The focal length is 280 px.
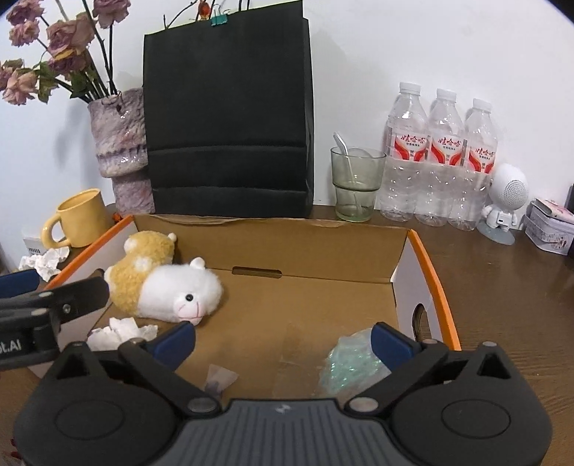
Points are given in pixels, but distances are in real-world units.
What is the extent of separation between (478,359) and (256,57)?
0.369 metres

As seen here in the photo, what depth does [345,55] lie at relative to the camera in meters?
0.370

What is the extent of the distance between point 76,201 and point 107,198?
0.572 ft

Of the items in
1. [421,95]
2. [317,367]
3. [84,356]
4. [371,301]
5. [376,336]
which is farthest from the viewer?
[421,95]

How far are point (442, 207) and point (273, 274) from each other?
0.310 meters

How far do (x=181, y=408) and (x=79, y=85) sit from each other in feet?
1.785

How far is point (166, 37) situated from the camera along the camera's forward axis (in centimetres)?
30.4

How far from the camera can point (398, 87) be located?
1.235 feet

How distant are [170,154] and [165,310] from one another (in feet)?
0.852

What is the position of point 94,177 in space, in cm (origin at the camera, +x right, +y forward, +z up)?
(-49.3, 57.6, 15.6)

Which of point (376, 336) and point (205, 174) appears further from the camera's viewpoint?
point (205, 174)

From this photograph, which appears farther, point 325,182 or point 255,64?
point 325,182

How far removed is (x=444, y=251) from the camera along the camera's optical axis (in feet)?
1.167

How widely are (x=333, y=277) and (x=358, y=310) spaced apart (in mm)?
52

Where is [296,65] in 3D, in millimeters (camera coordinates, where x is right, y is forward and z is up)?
(12, 292, 206)

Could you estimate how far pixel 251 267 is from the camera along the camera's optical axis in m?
0.313

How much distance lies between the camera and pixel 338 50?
0.367 meters

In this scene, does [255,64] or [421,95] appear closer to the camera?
[255,64]

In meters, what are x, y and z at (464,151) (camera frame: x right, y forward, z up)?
(0.275, 0.352, 0.134)

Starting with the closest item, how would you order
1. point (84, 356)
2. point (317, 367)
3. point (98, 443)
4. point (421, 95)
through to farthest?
point (98, 443) → point (84, 356) → point (317, 367) → point (421, 95)

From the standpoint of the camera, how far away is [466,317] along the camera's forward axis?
24.1cm

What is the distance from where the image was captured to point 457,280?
29.6 cm

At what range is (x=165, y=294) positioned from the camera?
225 millimetres
